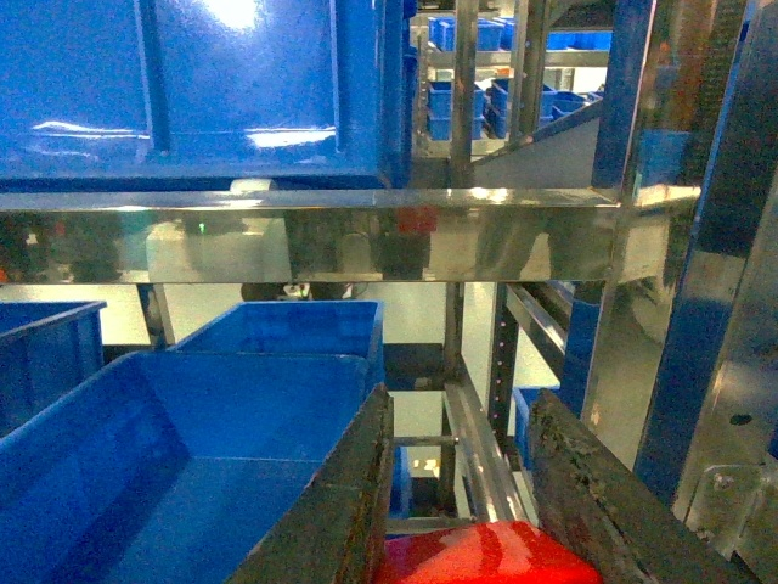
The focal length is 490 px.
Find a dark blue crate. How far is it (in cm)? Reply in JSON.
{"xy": [158, 462], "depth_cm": 67.8}
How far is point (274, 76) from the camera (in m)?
0.262
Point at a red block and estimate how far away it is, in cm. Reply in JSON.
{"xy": [486, 554], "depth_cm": 7.1}
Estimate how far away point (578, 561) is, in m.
0.072
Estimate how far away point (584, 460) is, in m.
0.075
